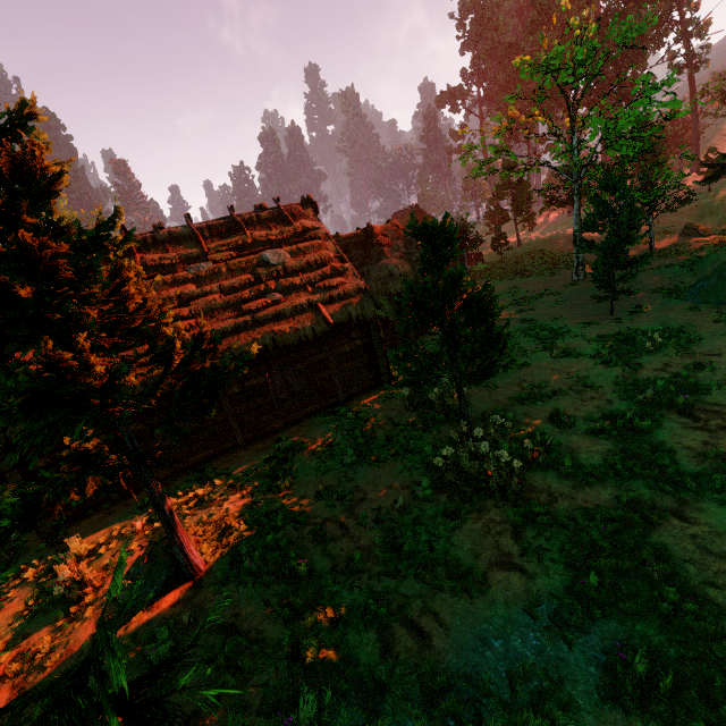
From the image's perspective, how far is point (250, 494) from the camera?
9.95 meters

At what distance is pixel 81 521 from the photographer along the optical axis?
10.8 m

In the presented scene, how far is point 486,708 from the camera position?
14.8 feet

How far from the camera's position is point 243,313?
12461mm

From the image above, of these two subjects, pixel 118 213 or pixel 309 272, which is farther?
pixel 309 272

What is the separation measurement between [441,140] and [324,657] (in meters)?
90.1

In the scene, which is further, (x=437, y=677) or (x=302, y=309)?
(x=302, y=309)

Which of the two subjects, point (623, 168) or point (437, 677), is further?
point (623, 168)

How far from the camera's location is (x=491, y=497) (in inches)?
316

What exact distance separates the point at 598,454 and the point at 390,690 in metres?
6.73

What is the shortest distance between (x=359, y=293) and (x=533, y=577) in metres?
10.5

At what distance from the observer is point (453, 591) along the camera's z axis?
614 centimetres

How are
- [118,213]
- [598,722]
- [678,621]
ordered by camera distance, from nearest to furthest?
[598,722], [678,621], [118,213]

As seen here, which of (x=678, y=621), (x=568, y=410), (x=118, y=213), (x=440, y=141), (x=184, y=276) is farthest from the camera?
(x=440, y=141)

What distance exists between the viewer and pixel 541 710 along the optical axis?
4.38 metres

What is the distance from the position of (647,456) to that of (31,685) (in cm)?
1255

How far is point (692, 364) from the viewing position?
11.1 metres

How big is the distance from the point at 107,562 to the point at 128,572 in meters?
1.19

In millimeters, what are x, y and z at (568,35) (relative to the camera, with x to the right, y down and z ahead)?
(24584, -39077, 43344)

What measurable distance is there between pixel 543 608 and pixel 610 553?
162cm

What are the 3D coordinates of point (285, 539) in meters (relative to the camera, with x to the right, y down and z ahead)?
(-1.68, 3.81, 7.84)

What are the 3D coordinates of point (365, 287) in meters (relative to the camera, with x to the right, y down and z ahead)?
(0.11, -2.91, 14.02)

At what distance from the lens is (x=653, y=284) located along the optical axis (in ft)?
64.2
